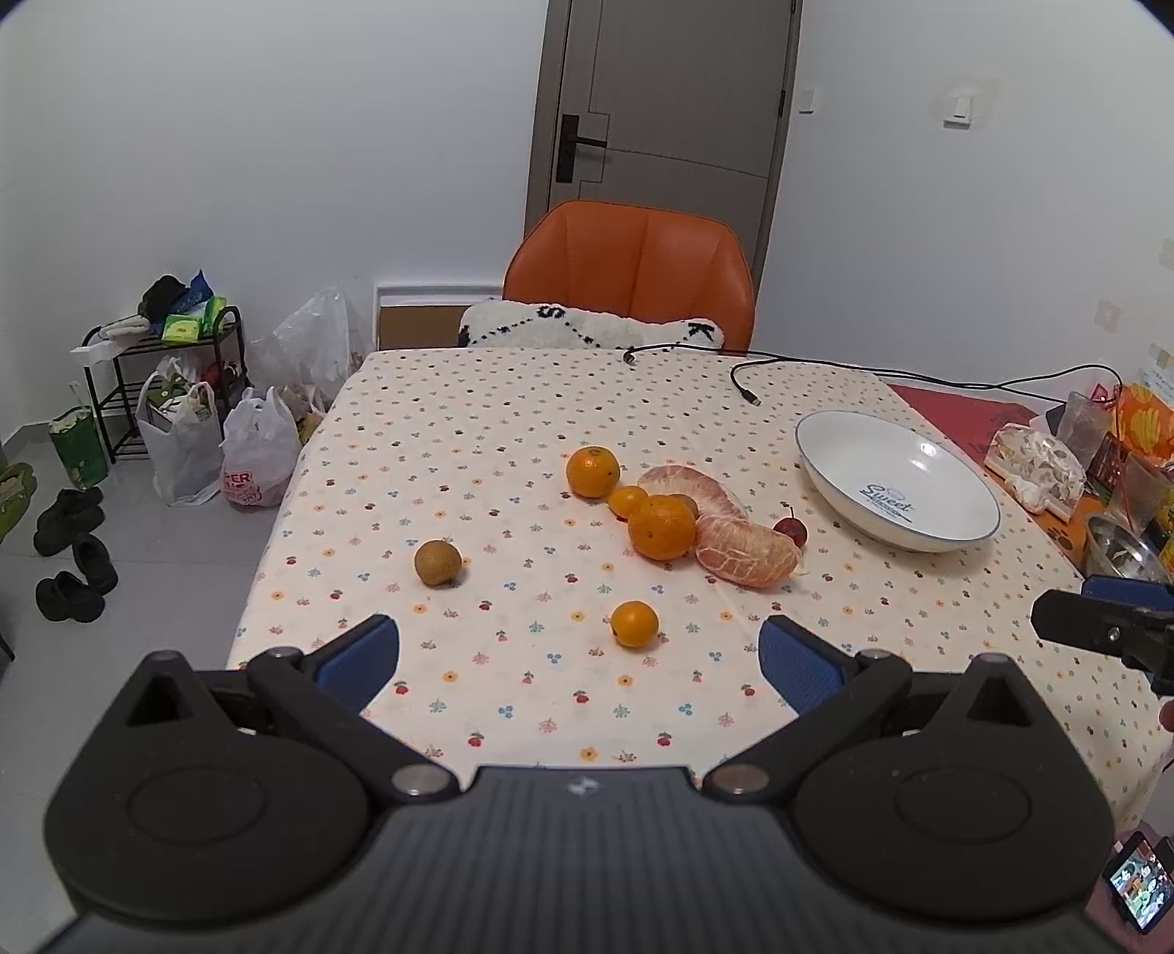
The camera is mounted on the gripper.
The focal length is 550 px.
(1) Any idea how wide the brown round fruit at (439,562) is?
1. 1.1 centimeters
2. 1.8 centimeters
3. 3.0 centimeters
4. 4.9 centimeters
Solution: 3
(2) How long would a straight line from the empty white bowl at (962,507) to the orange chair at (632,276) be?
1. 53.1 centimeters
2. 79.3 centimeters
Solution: 2
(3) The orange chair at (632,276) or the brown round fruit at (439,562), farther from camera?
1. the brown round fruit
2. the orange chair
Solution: 2
